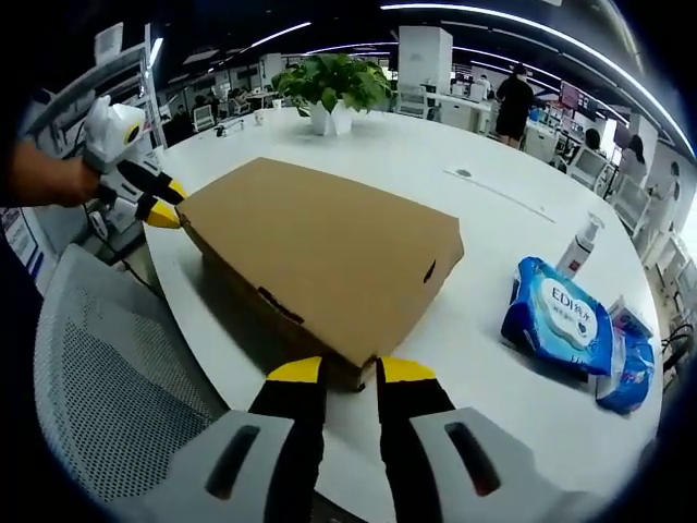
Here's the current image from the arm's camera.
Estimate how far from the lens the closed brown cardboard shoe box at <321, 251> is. About 6.2 inches.
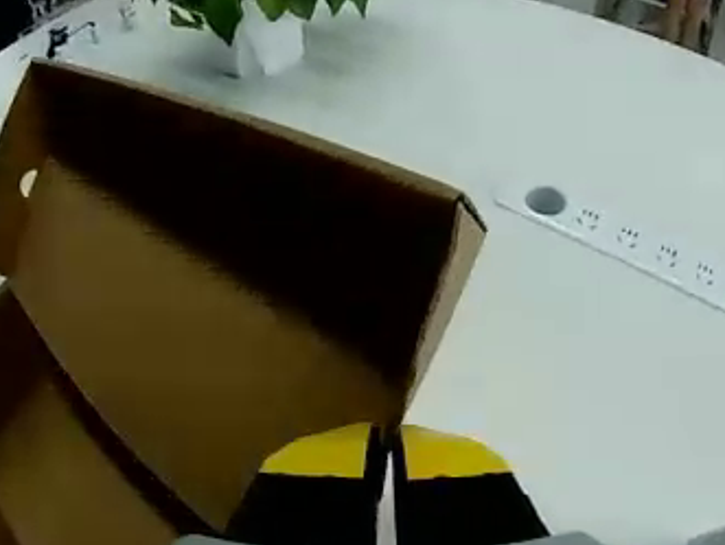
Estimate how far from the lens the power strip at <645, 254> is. About 14.0 inches.
